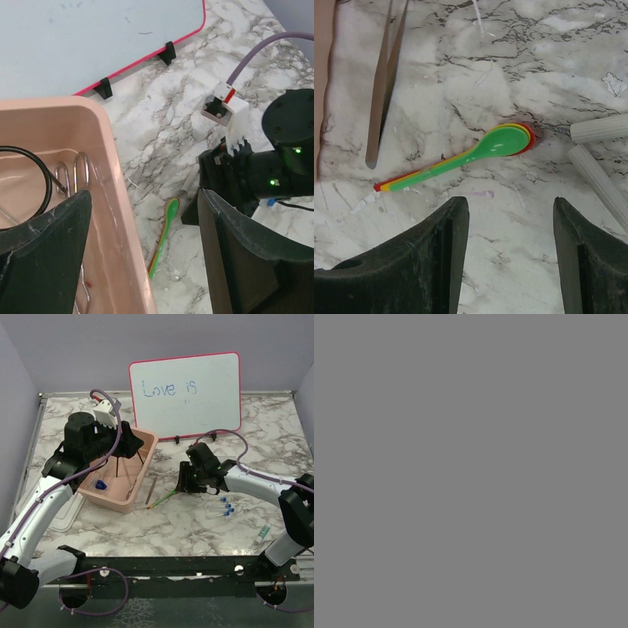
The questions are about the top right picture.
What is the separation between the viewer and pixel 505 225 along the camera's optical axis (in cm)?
20.4

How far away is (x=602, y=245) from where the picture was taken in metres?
0.082

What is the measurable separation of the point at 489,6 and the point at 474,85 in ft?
0.136

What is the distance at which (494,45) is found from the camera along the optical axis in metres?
0.164

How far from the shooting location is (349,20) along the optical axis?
0.207 meters

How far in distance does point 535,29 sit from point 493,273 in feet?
0.545

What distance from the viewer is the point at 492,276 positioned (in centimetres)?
22.8

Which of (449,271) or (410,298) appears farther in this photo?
(449,271)

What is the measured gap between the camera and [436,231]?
0.335 ft

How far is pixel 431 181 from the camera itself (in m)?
0.223

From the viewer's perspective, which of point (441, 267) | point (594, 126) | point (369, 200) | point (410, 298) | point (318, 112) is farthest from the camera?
point (369, 200)

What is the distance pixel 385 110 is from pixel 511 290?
0.502 feet

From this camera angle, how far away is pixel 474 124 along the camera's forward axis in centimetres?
18.8

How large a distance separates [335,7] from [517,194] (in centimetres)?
15.9

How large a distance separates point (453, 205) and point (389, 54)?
0.114m

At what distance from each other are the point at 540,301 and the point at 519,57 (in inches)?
6.46

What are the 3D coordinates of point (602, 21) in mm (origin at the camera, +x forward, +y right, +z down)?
(134, 59, -61)

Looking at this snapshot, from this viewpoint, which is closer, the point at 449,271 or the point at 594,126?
the point at 449,271

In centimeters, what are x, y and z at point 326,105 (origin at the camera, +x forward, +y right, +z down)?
(24.7, -10.4, -3.8)

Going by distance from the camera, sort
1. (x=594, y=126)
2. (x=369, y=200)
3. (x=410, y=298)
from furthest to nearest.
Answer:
(x=369, y=200) → (x=594, y=126) → (x=410, y=298)

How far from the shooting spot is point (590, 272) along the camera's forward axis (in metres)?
0.065

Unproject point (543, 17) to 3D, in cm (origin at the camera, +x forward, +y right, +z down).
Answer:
(14.7, 3.5, -6.6)

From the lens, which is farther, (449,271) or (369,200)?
(369,200)
